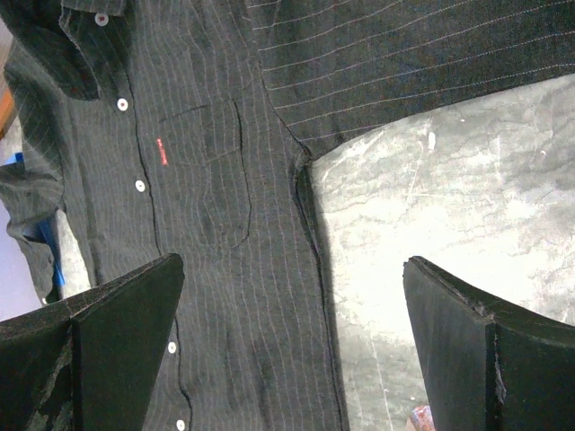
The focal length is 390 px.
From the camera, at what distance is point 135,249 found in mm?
438

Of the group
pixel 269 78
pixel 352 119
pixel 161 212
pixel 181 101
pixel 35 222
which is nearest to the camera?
pixel 352 119

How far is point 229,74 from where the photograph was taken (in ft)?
0.92

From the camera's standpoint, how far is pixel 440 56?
0.584 feet

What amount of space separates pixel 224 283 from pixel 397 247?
0.545 ft

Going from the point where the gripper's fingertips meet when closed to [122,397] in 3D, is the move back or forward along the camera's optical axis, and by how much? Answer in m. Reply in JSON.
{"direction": "back", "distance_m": 0.045}

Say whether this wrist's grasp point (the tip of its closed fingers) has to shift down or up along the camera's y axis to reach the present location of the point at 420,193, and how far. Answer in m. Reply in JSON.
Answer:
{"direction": "up", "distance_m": 0.030}

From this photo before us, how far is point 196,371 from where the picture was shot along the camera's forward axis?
0.40 meters

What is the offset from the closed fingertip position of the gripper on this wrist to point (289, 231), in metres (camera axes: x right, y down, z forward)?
(-0.001, -0.007, 0.116)

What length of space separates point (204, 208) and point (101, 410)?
0.799ft

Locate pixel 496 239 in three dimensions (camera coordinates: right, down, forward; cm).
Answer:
(9.9, 1.1, 18.0)

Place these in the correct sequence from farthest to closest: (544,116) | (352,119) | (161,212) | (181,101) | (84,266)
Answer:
(84,266) > (161,212) > (181,101) > (352,119) > (544,116)

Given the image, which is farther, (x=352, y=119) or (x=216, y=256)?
(x=216, y=256)

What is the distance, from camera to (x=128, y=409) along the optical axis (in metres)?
0.11

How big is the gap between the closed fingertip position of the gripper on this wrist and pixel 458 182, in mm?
97

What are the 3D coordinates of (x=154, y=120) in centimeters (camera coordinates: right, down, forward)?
(-12.0, -8.6, 36.0)

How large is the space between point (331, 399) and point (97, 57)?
347 mm

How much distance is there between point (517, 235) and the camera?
0.17 meters

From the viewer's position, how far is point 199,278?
0.36 metres

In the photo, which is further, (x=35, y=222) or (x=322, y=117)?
(x=35, y=222)

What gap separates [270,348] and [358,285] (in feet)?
0.35

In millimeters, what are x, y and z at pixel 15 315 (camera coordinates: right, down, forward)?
(-535, 197, 791)

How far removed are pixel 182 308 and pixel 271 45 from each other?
0.27 m

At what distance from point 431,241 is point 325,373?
0.13 m

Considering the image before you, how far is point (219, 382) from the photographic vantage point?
369 mm

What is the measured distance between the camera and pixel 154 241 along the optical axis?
40.3 centimetres

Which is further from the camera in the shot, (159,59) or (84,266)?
(84,266)
